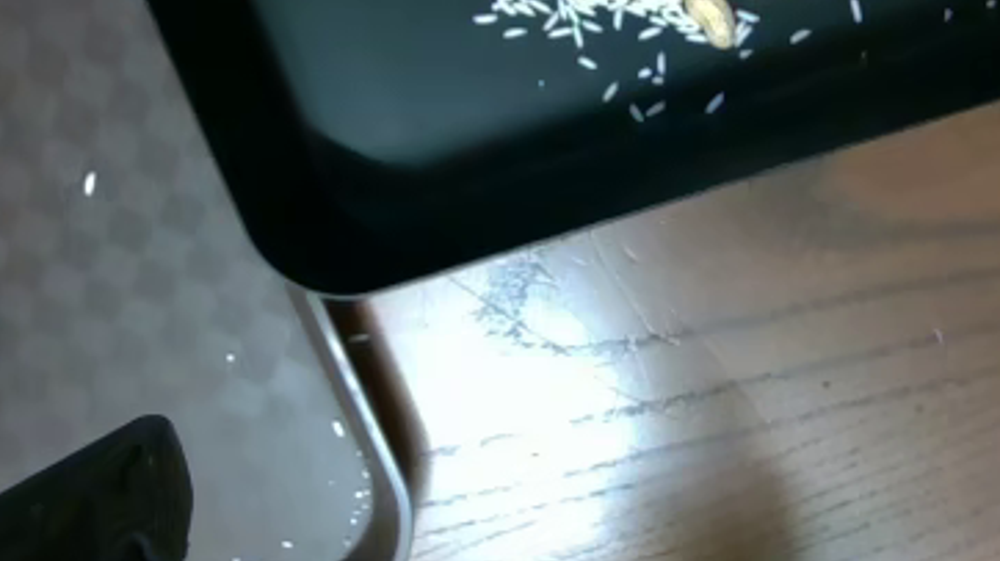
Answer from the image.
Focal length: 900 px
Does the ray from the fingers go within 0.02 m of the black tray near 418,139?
No
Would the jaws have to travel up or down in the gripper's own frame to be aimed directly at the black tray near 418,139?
Down
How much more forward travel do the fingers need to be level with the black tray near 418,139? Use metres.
About 0.167 m
